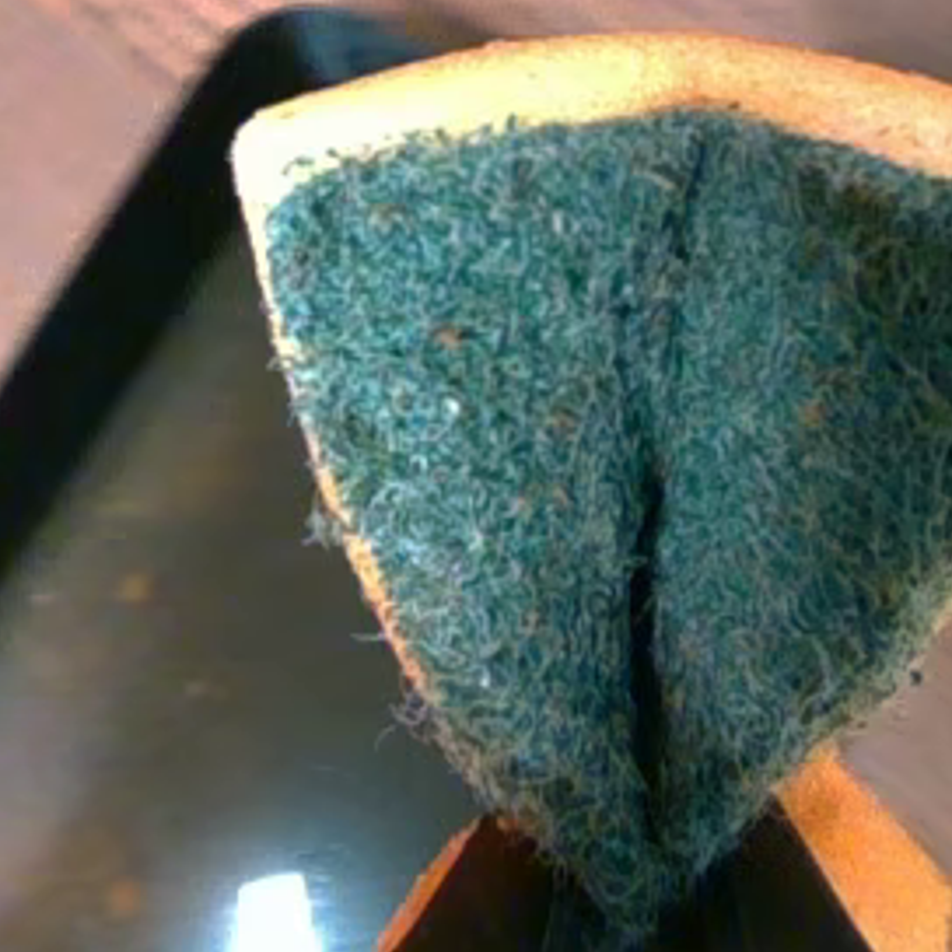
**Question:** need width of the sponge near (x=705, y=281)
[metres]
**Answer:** I'd put it at 0.045 m.

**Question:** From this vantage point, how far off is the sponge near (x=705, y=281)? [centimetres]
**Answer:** It's about 6.7 cm away.

